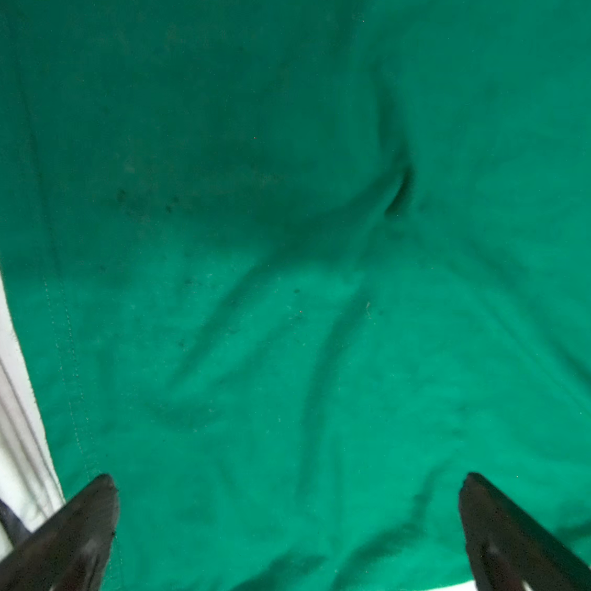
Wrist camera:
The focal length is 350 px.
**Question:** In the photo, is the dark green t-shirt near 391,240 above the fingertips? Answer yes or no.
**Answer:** yes

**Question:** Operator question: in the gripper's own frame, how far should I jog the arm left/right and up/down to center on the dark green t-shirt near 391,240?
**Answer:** right: 4.5 centimetres, up: 4.2 centimetres

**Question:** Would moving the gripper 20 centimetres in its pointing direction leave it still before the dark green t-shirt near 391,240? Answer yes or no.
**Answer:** no

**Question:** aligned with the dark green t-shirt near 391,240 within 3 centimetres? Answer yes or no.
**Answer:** no

